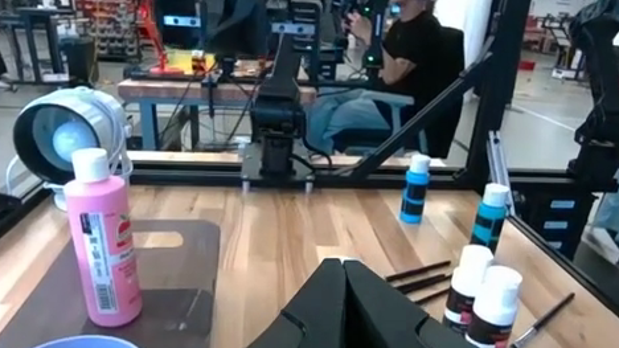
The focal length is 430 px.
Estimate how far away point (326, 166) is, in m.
0.824
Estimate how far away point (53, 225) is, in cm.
59.3
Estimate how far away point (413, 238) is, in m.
0.614
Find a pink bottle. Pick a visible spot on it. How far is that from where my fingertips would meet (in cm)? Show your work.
Where the fingertips would meet: at (342, 287), depth ≈ 11.0 cm
Pink bottle: at (95, 191), depth ≈ 35.6 cm
Ahead = object depth − fingertip depth = 35.6 − 11.0 = 24.6 cm
Right of the fingertips ≈ -18.3 cm
Down from the fingertips ≈ -3.7 cm
Distance = √(ahead² + right² + down²) = √(24.6² + (-18.3)² + (-3.7)²) = 30.9 cm
